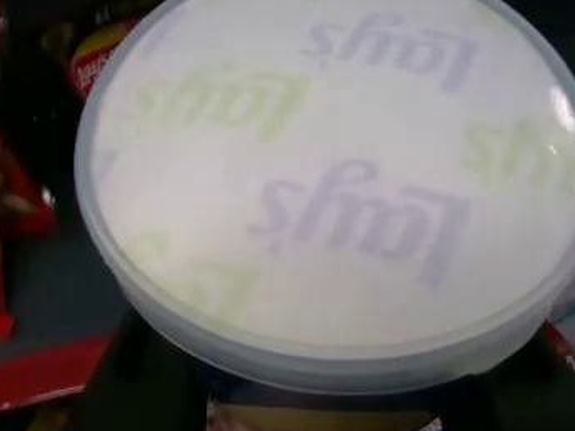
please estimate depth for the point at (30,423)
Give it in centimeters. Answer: Its depth is about 82.9 centimeters.
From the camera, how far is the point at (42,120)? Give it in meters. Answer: It's about 0.608 meters away.
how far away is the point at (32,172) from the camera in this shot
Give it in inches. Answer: Estimated at 22.8 inches.
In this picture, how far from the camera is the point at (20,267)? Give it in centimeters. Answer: Maybe 49.7 centimeters.
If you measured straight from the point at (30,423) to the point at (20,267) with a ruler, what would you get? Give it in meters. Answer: Around 0.461 meters.
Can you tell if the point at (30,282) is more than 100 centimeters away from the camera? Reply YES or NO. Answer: NO.
